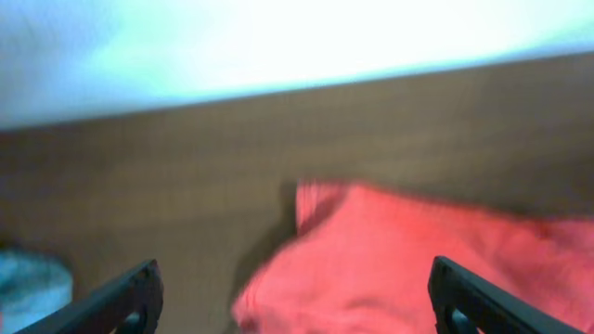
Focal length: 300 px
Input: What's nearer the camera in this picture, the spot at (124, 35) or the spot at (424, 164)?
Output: the spot at (124, 35)
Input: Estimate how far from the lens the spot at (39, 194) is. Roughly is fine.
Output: 14in
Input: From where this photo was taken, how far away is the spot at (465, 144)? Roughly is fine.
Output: 14in
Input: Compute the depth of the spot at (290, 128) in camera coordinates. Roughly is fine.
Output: 15in
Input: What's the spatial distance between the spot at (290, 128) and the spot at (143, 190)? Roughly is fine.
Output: 7in
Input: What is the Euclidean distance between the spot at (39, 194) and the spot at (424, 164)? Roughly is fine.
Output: 18in
